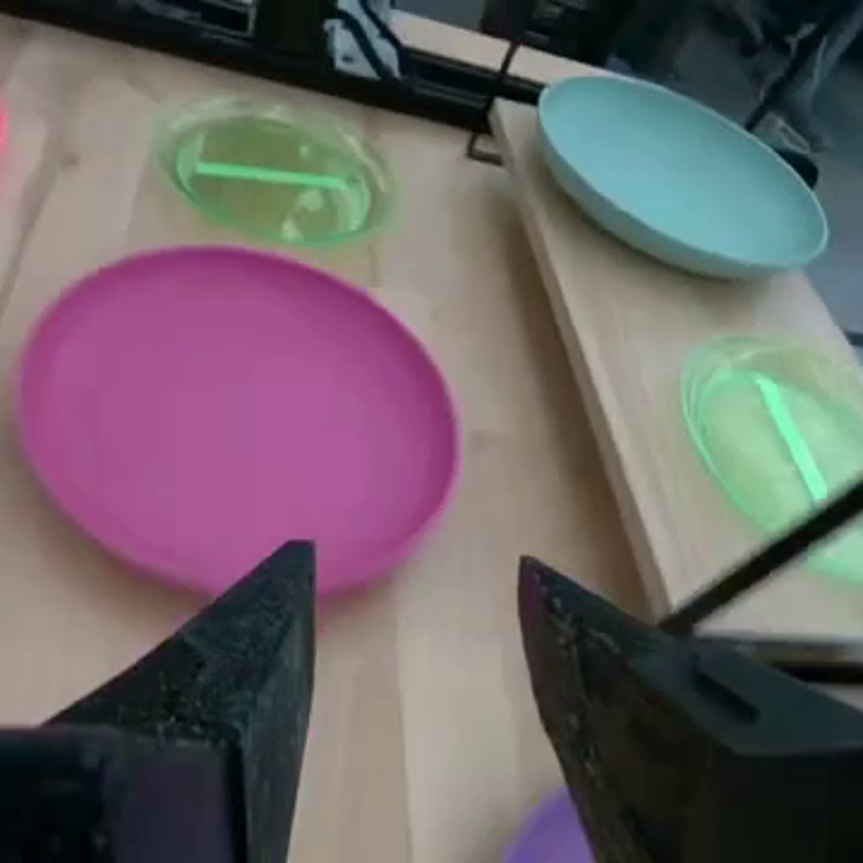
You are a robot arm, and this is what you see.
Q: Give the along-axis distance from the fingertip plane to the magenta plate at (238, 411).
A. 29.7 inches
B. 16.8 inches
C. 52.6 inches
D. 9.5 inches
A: D
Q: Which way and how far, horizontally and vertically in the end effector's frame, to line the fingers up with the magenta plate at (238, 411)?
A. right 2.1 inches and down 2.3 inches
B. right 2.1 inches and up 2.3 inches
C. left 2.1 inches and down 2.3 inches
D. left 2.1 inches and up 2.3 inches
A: C
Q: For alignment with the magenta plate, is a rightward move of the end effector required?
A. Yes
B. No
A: B
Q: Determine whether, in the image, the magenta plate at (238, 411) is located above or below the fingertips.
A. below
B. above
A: B
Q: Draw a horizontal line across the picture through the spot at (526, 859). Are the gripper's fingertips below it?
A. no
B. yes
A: A
